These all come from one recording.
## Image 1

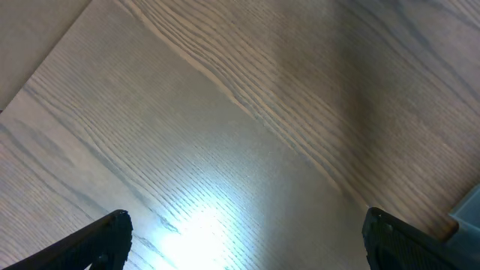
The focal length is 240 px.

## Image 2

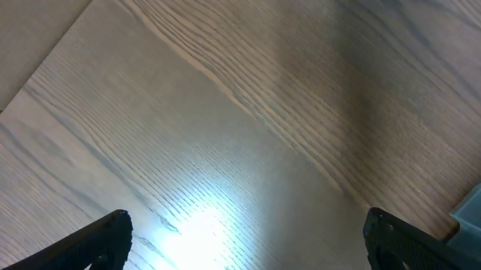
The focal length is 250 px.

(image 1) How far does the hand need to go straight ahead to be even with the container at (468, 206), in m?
0.17 m
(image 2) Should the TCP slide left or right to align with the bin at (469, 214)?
Right
